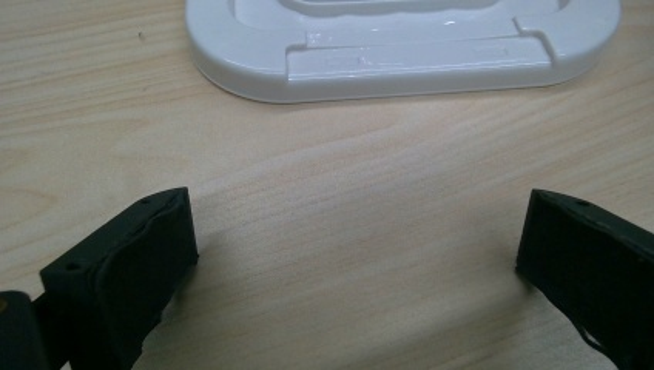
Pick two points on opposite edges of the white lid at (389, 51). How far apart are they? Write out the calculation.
Real span ≈ 14.5 cm
Edge pixels: (193, 51), (599, 51)
Span in pixels = 599 − 193 = 406 px
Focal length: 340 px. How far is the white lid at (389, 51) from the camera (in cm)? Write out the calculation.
Depth = focal length × real span / span in pixels = 340 × 14.5 / 406 = 12.1 cm
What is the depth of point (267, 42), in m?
0.12
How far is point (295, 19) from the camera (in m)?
0.13
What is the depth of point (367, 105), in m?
0.12
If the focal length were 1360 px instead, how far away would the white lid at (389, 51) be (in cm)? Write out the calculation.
Depth = focal length × real span / span in pixels = 1360 × 14.5 / 406 = 48.6 cm
